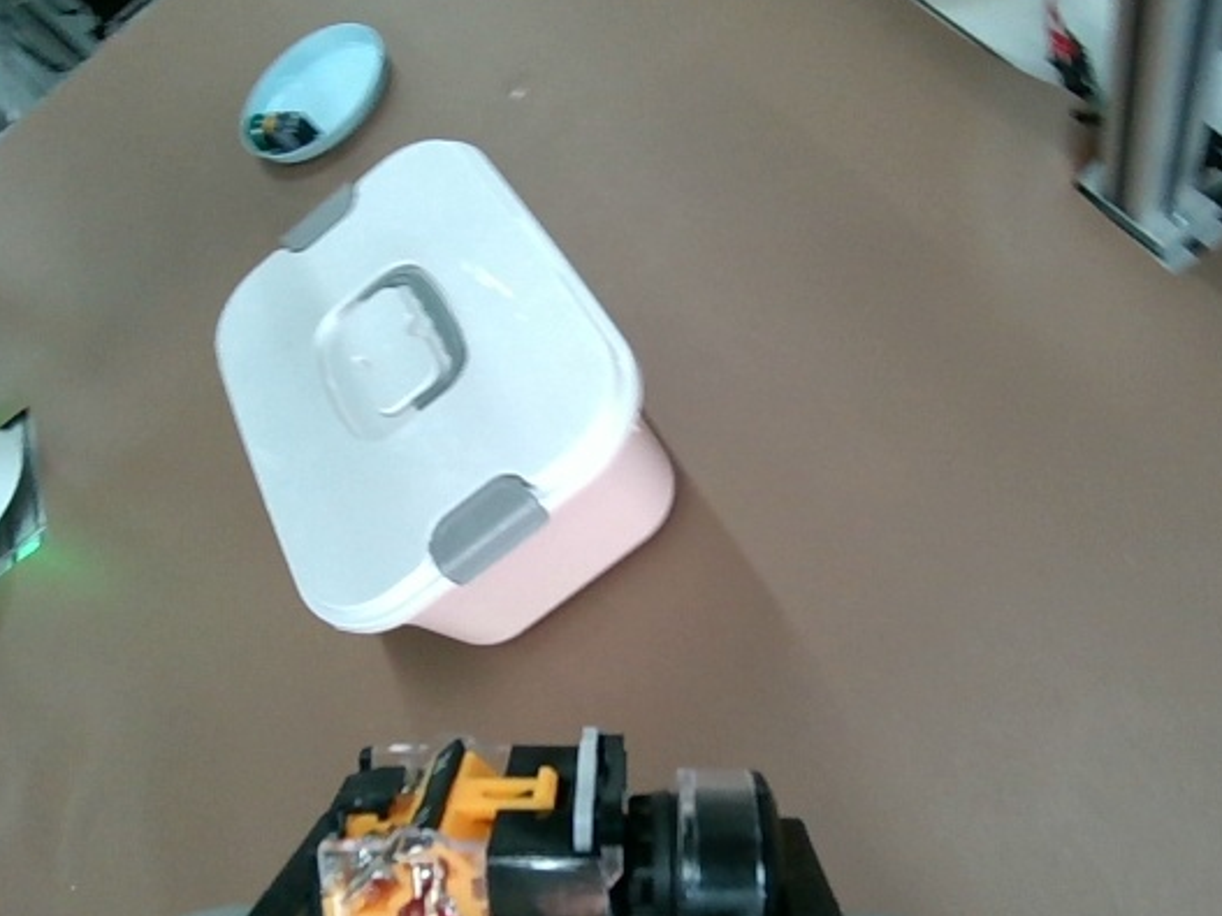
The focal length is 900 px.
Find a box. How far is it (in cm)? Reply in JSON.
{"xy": [455, 455], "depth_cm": 51.7}
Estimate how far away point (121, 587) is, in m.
0.823
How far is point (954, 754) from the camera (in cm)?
49.5
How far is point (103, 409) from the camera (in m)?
0.944
